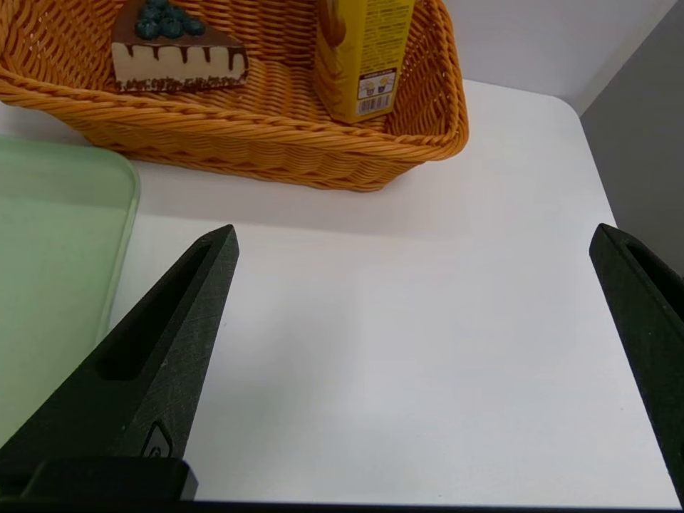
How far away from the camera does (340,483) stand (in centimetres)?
26.5

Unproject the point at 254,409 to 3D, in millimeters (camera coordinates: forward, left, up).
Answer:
(278, 51, -91)

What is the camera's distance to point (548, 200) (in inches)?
16.20

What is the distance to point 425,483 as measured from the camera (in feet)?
0.892

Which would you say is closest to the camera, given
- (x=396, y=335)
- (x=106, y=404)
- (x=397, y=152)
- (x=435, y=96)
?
(x=106, y=404)

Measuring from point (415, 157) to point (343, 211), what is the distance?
0.290ft

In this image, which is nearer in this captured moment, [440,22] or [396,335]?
[396,335]

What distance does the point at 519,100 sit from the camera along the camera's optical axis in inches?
18.88

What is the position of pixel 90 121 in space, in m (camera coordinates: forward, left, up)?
(0.293, 0.154, 0.083)

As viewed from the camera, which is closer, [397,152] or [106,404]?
[106,404]

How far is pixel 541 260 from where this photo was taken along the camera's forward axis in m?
0.375

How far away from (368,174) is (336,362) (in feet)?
0.438

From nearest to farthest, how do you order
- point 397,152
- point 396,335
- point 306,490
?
point 306,490 → point 397,152 → point 396,335

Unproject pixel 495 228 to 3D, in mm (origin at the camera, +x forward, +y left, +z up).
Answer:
(384, -130, 24)

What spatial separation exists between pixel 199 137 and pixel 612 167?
2.000ft

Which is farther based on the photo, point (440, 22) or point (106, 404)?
point (440, 22)

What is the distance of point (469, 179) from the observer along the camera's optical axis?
1.333ft

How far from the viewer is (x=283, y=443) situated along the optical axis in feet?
0.888

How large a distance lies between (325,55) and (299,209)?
0.119 metres

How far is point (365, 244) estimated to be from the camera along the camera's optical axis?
351mm

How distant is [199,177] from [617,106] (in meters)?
0.540

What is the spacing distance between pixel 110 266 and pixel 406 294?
0.198 metres

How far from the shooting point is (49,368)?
0.269m
